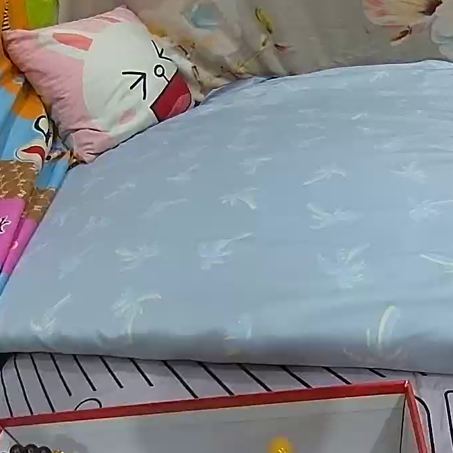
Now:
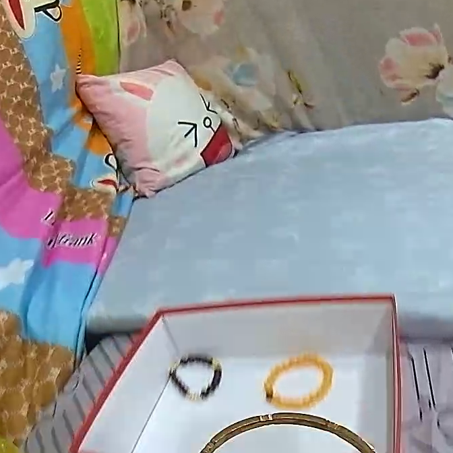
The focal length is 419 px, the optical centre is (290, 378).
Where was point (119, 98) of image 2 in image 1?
[52, 51]
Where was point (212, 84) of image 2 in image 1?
[167, 30]
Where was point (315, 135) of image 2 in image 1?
[288, 79]
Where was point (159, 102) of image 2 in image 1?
[99, 51]
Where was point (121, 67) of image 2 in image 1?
[60, 17]
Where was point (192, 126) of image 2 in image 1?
[140, 76]
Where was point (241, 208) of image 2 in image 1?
[187, 169]
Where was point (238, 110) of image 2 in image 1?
[198, 56]
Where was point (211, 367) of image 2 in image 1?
hidden
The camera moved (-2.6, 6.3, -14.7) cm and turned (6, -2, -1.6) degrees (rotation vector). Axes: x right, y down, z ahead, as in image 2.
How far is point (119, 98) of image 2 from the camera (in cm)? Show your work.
In image 1: (52, 51)
Lens distortion: too large to triangulate
Estimated depth ≈ 71.5 cm
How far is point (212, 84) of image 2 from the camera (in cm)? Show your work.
In image 1: (167, 30)
Lens distortion: too large to triangulate
Estimated depth ≈ 91.7 cm
